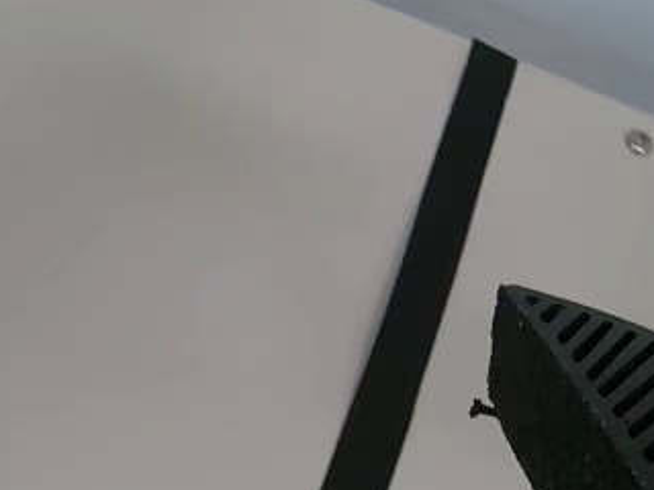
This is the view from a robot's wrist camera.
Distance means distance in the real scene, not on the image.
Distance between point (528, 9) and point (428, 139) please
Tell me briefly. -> roughly 105 mm
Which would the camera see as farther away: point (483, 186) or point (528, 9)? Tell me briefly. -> Looks like point (528, 9).
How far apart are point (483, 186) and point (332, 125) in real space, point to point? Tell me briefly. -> About 72 mm, straight-line.
